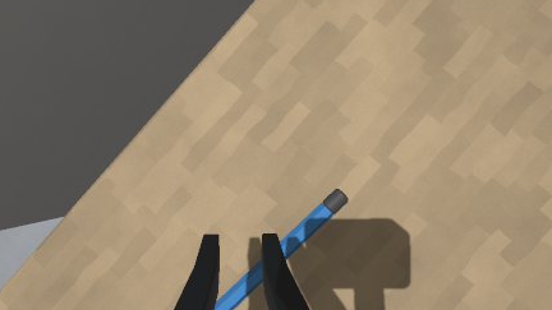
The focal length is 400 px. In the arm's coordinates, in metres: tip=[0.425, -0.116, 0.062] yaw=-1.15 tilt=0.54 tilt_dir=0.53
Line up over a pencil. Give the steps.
Pencil: pixel (289, 248)
Spot straight below the gripper: (249, 222)
Gap right in the picture: about 0.023 m
Gap up in the picture: about -0.013 m
Picture right, in the arm's axes = (cos(yaw), sin(yaw)) = (cos(-1.15), sin(-1.15)) = (0.408, -0.913)
Picture up, in the arm's axes = (-sin(yaw), cos(yaw)) = (0.913, 0.408)
Move = gap right * picture right + gap up * picture up = 0.023 * (0.408, -0.913) + (-0.013) * (0.913, 0.408) = (-0.002, -0.026) m
New position = tip + move = (0.425, -0.116) + (-0.002, -0.026) = (0.423, -0.142) m
Length of the move = sqrt((-0.002)^2 + (-0.026)^2) = 0.026 m
Lined up before the move (within 0.02 m)? 0.026 >= 0.02, so no
